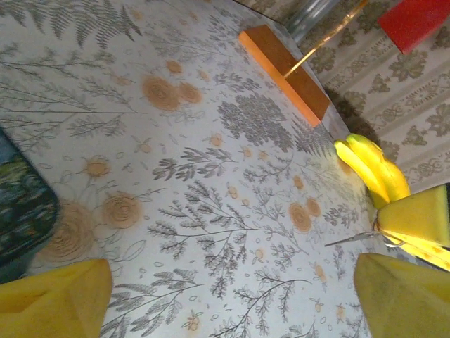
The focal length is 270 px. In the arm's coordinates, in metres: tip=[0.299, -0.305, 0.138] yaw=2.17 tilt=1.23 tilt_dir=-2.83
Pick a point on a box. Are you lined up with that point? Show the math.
Box: at (19, 210)
Where the gripper would land if it went straight down: (113, 323)
Gap right in the image ≈ -0.067 m
Gap up in the image ≈ 0.020 m
Image right, in the arm's axes = (cos(yaw), sin(yaw)) = (cos(2.17), sin(2.17)) = (-0.564, 0.826)
Image up, in the arm's axes = (-sin(yaw), cos(yaw)) = (-0.826, -0.564)
Move = gap right * image right + gap up * image up = -0.067 * (-0.564, 0.826) + 0.020 * (-0.826, -0.564) = (0.021, -0.067) m
New position = tip + move = (0.299, -0.305) + (0.021, -0.067) = (0.320, -0.372) m
Distance to move = sqrt(0.021^2 + (-0.067)^2) = 0.070 m
Lined up (within 0.02 m)? 0.070 >= 0.02, so no
